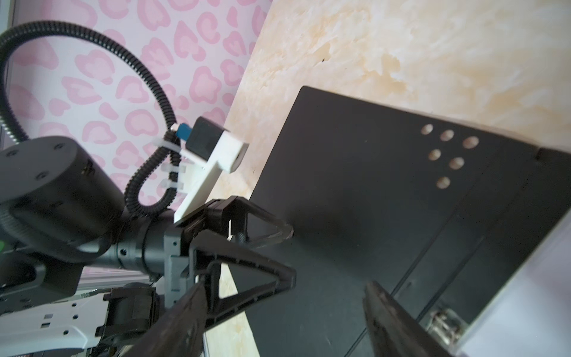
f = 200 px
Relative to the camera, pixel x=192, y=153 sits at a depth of 176 millimeters.
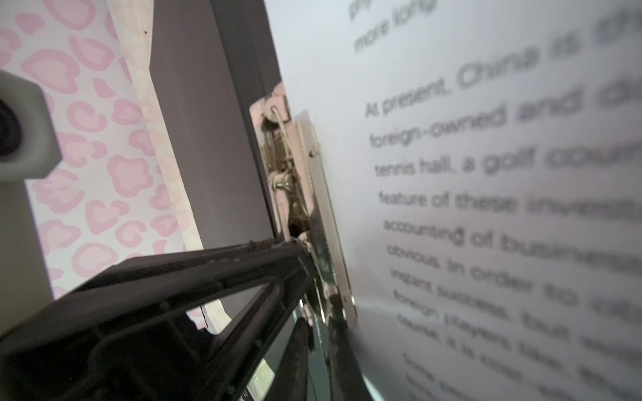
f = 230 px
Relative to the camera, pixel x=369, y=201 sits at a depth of 58 millimeters.
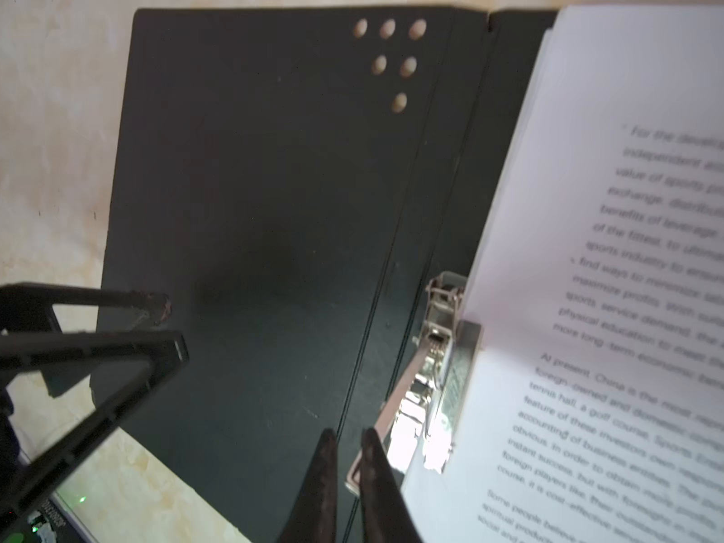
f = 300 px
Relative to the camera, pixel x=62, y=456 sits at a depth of 104 millimeters.
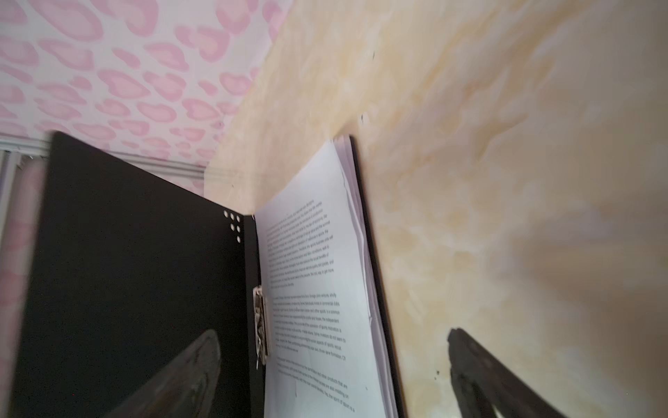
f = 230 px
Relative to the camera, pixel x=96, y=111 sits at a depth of 493 millimeters.
